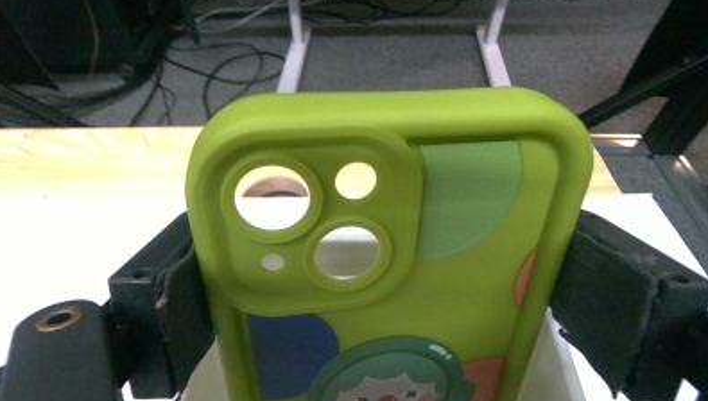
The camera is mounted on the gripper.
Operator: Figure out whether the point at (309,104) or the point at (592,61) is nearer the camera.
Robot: Pretty sure it's the point at (309,104).
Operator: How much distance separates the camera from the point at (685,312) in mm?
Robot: The depth is 66 mm.
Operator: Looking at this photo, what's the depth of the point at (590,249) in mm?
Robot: It's about 77 mm away.
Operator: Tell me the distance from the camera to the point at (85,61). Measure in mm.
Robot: It's roughly 1285 mm from the lens.
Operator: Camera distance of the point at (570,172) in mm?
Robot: About 72 mm.
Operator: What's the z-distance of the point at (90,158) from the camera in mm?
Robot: Approximately 309 mm.
